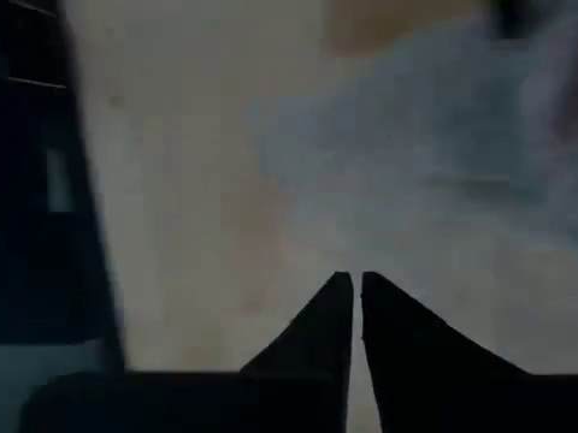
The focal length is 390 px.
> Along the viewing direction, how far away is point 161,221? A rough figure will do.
26 cm
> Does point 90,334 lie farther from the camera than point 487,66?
Yes
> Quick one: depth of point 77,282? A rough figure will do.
28 cm
